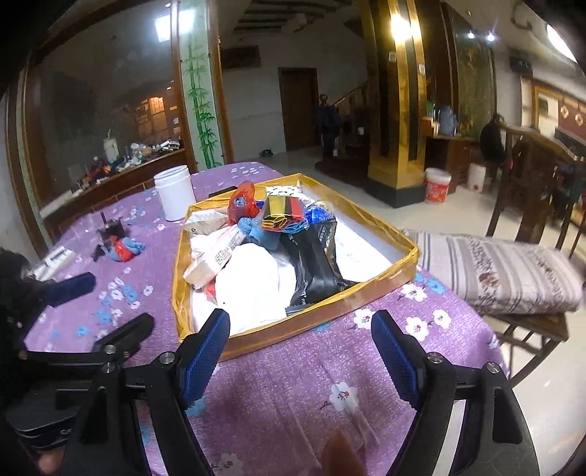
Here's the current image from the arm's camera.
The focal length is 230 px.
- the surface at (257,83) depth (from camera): 3.575 m
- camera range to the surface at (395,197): 2.018 m
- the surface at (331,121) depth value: 2.870 m
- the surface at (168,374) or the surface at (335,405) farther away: the surface at (335,405)
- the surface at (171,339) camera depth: 0.191 m
